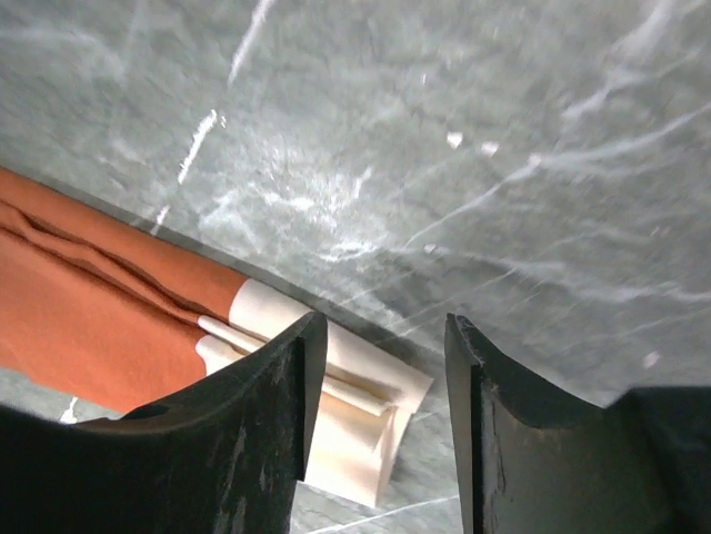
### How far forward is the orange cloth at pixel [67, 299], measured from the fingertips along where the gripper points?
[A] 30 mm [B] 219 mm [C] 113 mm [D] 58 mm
A

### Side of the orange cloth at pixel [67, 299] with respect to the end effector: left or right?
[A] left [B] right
A

